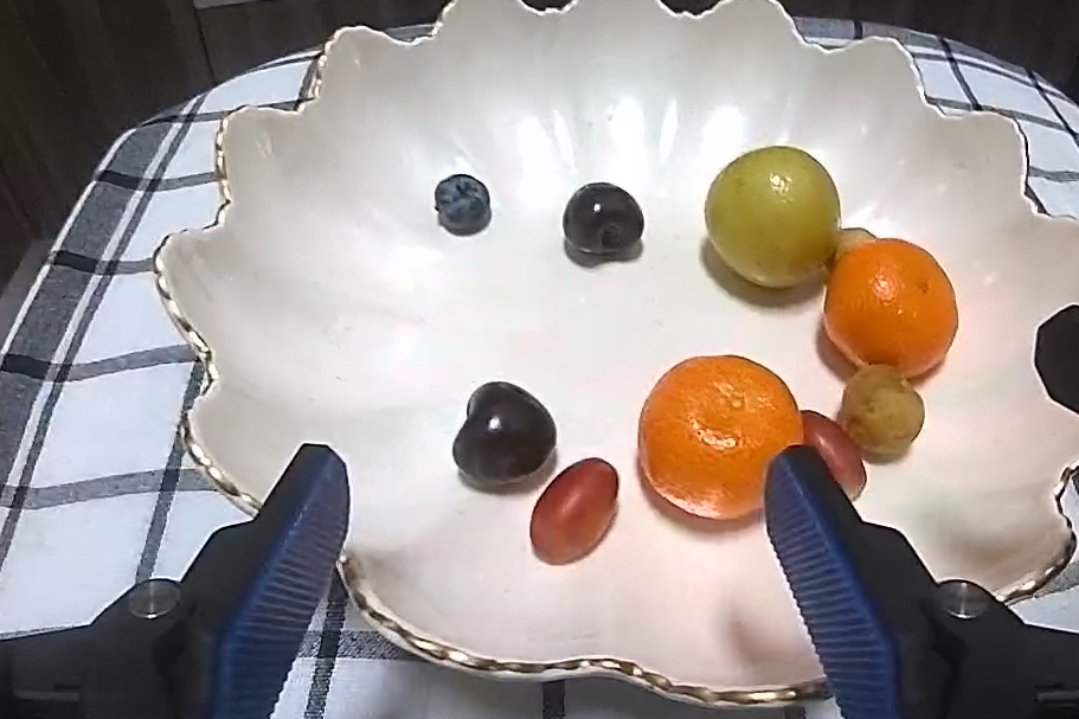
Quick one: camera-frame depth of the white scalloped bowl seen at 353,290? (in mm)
Maybe 243 mm.
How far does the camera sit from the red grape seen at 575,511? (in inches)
7.0 in.
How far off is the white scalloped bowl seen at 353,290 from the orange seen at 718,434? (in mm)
Around 133 mm, point to point.
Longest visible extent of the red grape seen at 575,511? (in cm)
Around 3.1 cm long.
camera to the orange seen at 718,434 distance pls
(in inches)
The orange seen at 718,434 sits about 7.0 in away.
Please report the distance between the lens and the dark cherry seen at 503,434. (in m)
About 0.190 m from the camera.
